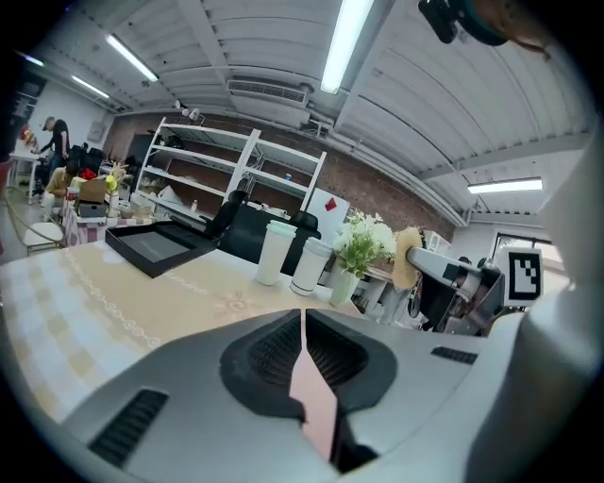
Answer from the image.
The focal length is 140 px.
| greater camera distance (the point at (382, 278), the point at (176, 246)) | the point at (382, 278) |
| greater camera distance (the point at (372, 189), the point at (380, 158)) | the point at (372, 189) |
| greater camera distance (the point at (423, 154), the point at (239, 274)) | the point at (423, 154) |
